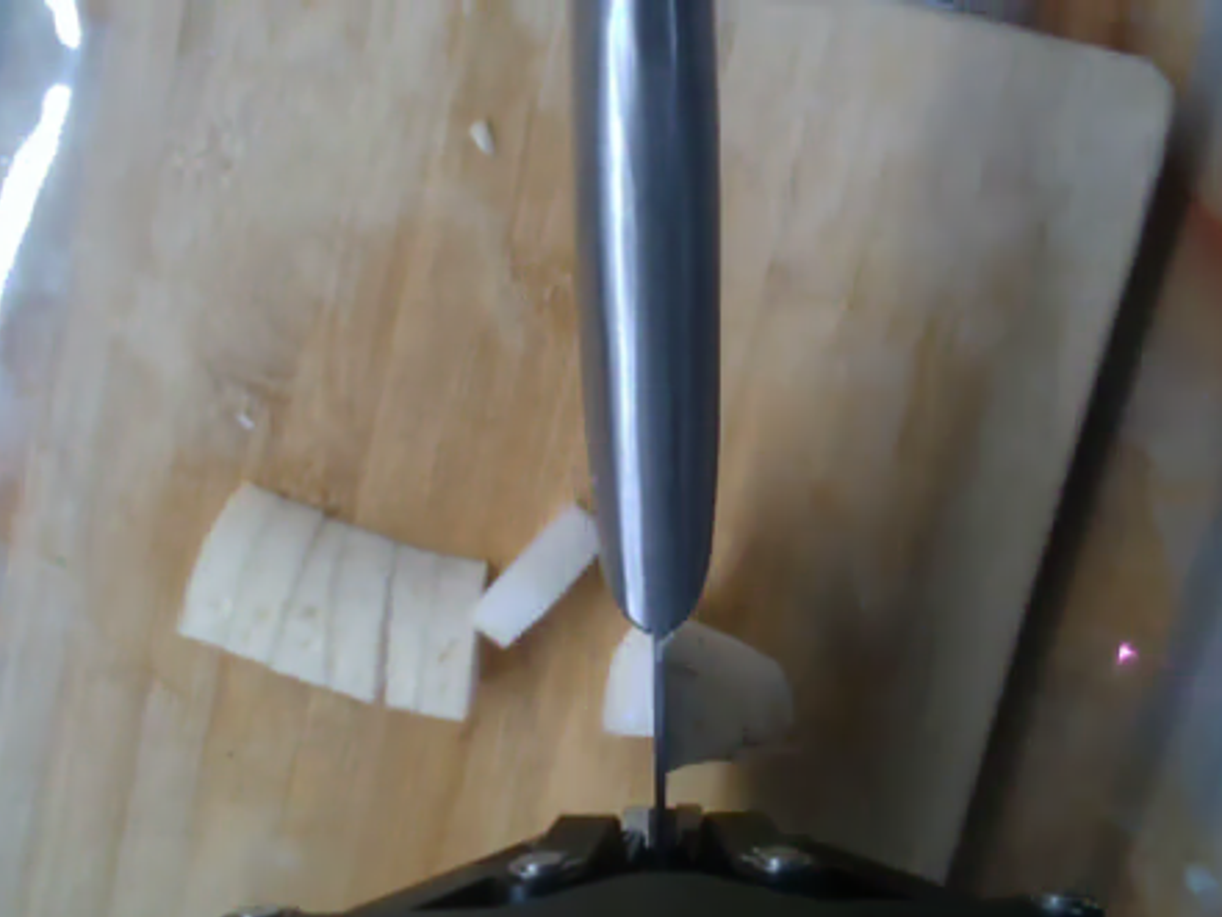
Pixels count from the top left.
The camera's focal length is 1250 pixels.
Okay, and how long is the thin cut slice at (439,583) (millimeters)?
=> 36
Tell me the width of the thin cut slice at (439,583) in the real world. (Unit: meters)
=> 0.020
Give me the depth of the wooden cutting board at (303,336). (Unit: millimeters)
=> 288
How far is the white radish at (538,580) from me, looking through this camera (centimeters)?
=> 28.4
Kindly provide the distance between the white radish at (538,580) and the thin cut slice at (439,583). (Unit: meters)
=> 0.023
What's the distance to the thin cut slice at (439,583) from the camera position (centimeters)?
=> 28.4
